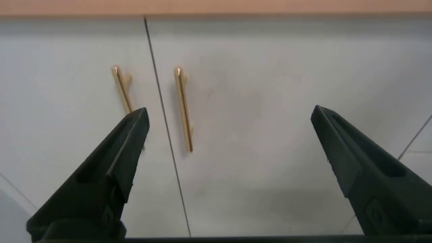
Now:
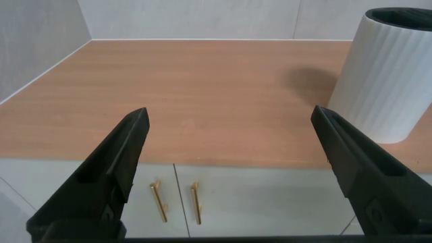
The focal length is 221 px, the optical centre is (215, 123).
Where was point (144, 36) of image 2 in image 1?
out of view
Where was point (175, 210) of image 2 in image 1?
[155, 134]
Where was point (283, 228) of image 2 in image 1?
[307, 172]
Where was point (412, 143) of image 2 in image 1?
out of view
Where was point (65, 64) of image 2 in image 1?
out of view
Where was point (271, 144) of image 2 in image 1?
out of view
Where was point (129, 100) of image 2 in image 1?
out of view
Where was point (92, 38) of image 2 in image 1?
out of view
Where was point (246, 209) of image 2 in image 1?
[258, 130]
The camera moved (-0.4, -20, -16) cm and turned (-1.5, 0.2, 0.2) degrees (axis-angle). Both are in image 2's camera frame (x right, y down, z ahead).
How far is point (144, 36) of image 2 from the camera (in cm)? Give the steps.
Match in image 1: out of view, so can't triangulate
Estimated depth ≈ 86.2 cm
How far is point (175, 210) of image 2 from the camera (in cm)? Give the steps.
Match in image 1: (155, 134)
Lens distortion: small
With the camera's turn undone = (155, 134) rotated by (1.5, -0.2, -0.2) degrees = (154, 128)
Shift in y = 128 − 210 = -82 px
Pixels from centre = 128 − 123 = 5 px
Depth = (focal length × move down − pixels from centre × move ahead) / shift = (221 × (-20) − 5 × (-16)) / (-82) = (-4420 − (-80)) / (-82) = -4340 / (-82) = 52.9 cm
